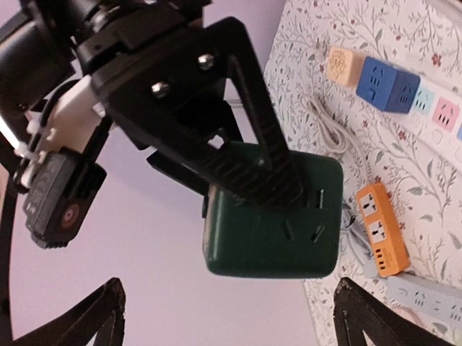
Q: To push the dark green cube plug away from the blue cube at pixel x=388, y=88, which side of the dark green cube plug does my hand go on, right or left, from the camera's view?
1. left 2. right
A: 2. right
Q: Coming at the blue cube at pixel x=388, y=88 from the same side as the dark green cube plug: is that the left or right in the camera image?
1. left 2. right
A: 1. left
Q: From the camera's view, which side of the gripper, right or left, is opposite the side the beige cube at pixel x=345, y=63 is on?
1. left 2. right
A: 1. left
